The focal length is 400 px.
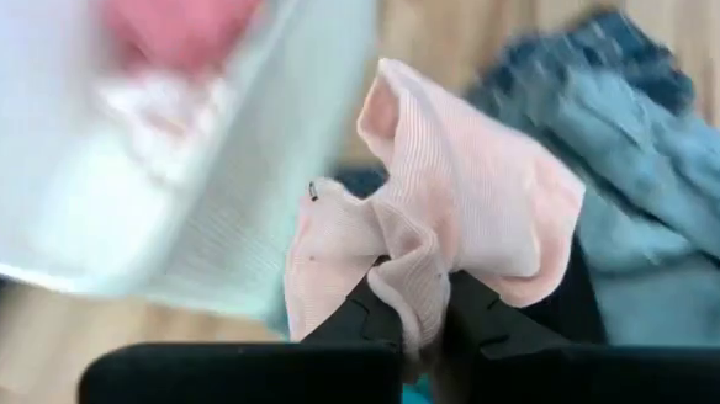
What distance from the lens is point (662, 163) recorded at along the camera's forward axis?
294mm

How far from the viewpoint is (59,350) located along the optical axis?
14.28 inches

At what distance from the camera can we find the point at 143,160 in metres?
0.410

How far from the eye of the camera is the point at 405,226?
3.65 inches

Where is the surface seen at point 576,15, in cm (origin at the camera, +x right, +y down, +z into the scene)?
(26.0, -22.5, 47.3)

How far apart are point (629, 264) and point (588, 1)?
1.197ft

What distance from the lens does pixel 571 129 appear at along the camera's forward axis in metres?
0.299

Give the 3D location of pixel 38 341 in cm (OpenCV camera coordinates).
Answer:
(-29.5, 12.8, 36.7)

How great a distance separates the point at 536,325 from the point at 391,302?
25 mm

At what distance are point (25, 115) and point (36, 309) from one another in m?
0.181

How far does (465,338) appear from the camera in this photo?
2.46 inches

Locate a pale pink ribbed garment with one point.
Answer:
(462, 201)

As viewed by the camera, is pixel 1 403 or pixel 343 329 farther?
pixel 1 403

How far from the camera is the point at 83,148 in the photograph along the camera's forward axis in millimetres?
417

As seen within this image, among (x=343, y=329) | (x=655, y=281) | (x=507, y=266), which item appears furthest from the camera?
(x=655, y=281)

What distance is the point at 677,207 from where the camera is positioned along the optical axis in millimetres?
286

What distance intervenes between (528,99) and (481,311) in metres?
0.304

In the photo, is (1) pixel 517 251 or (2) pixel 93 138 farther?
(2) pixel 93 138
